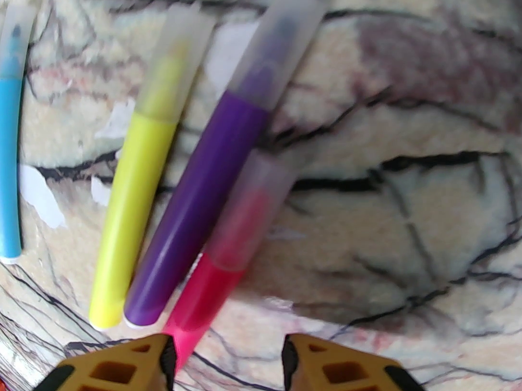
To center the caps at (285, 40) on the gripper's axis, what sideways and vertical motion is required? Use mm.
Move 14 millimeters right and 76 millimeters up.
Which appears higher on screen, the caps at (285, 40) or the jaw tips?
In the camera image, the caps at (285, 40) appears higher than the jaw tips.
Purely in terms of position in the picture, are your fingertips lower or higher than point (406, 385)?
The fingertips are higher in the picture.
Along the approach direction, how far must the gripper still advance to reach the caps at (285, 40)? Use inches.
Roughly 1.5 inches.
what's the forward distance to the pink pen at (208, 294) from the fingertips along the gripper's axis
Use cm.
1.0 centimeters or so.
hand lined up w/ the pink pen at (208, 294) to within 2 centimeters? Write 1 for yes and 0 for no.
1
